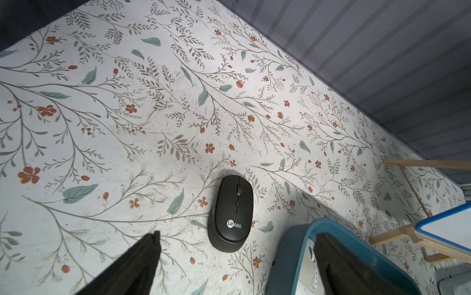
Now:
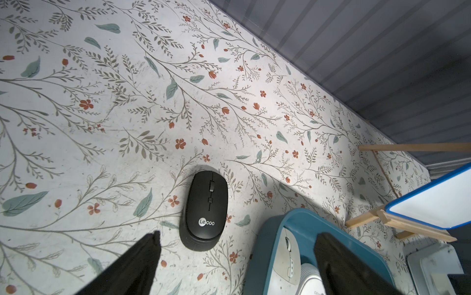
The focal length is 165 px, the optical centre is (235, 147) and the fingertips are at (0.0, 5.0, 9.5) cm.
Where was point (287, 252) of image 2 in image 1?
[311, 262]
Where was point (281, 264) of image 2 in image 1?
[305, 273]
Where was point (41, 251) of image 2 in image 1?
[91, 237]
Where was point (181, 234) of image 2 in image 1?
[210, 233]
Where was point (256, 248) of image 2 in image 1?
[279, 255]
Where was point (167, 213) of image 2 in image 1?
[197, 213]
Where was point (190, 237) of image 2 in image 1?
[218, 237]
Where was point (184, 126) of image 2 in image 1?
[213, 131]
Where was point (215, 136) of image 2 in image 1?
[241, 143]
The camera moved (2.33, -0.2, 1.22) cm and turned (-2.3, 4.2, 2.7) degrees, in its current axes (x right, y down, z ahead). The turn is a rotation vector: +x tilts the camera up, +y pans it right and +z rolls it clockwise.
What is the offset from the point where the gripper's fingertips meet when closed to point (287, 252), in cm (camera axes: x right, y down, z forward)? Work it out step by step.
In image 1: (311, 262)
Lens distortion: small
With the camera's turn undone = (311, 262) rotated by (2.3, -4.2, -2.7) degrees = (300, 246)
Parallax in x = 300 - 287 = 13 px
Pixels from centre = 300 - 235 = 65 px
Depth = (focal length · move right - pixels from centre · move ahead) / parallax = (165 · 2.33 - 65 · 1.22) / 13 = (384.45 - 79.3) / 13 = 305.15 / 13 = 23.5 cm
Right of the camera ≈ 7.4 cm
Down from the camera ≈ 14.0 cm
From the fingertips = (right, down, depth) - fingertips = (7.4, 14.0, 23.5) - (0.0, 5.0, 9.5) = (7.4, 9.0, 14.0) cm
Between the fingers? no
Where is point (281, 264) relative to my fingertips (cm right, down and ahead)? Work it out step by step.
In image 1: (305, 273)
Lens distortion: small
With the camera's turn undone = (305, 273) rotated by (2.3, -4.2, -2.7) degrees = (295, 257)
Parallax in x = 295 - 281 = 14 px
Pixels from centre = 295 - 235 = 60 px
Depth = (focal length · move right - pixels from centre · move ahead) / parallax = (165 · 2.33 - 60 · 1.22) / 14 = (384.45 - 73.2) / 14 = 311.25 / 14 = 22.2 cm
Right of the camera ≈ 6.1 cm
Down from the camera ≈ 14.7 cm
From the fingertips = (right, down, depth) - fingertips = (6.1, 14.7, 22.2) - (0.0, 5.0, 9.5) = (6.1, 9.7, 12.7) cm
Between the fingers? no
